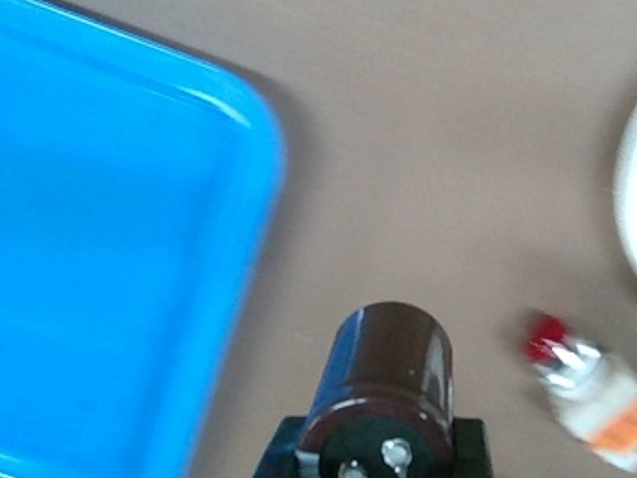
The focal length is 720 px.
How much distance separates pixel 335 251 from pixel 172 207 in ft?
0.25

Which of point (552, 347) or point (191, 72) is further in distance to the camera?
point (552, 347)

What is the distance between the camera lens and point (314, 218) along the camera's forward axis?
0.33 meters

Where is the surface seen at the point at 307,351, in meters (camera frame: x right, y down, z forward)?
(-0.004, 0.054, 0.354)

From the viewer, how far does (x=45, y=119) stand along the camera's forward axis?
0.34 metres

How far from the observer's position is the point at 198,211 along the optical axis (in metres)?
0.34

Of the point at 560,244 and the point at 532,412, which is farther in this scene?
the point at 532,412

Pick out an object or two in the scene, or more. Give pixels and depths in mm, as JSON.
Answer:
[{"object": "capacitor", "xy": [379, 410], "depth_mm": 132}]

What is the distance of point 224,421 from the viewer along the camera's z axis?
37.1 cm

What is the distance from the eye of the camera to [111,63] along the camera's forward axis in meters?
0.32

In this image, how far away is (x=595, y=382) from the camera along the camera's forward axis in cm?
31.3

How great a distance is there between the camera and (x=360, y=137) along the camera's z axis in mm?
320

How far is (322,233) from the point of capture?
1.100 ft

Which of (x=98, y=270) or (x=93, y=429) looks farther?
(x=93, y=429)

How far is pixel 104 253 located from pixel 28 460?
0.400 ft

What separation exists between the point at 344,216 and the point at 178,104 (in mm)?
88

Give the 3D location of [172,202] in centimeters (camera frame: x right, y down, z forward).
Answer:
(-6.5, -1.7, 33.8)

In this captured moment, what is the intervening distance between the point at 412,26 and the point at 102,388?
230 mm
